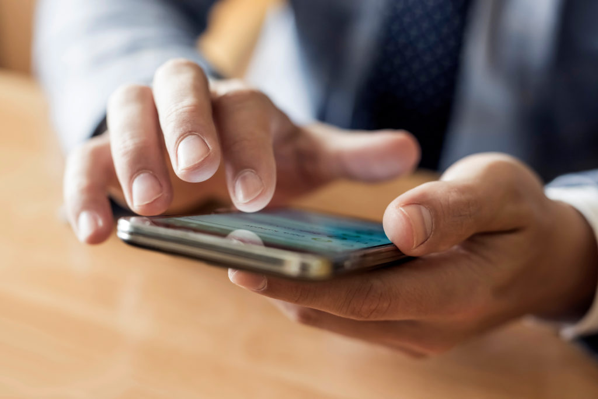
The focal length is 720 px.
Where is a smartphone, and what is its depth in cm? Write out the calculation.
Position in the image: (268, 242)
Opposite edges: (117, 232), (406, 258)
Apparent size = sqrt((406 - 117)^2 + (258 - 232)^2) = 290 px
Real size: about 9.2 cm
Distance from the camera = focal length * real size / apparent size = 720 * 9.2 / 290 = 22.8 cm
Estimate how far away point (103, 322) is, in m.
0.331
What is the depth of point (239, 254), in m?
0.213
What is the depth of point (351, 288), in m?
0.258
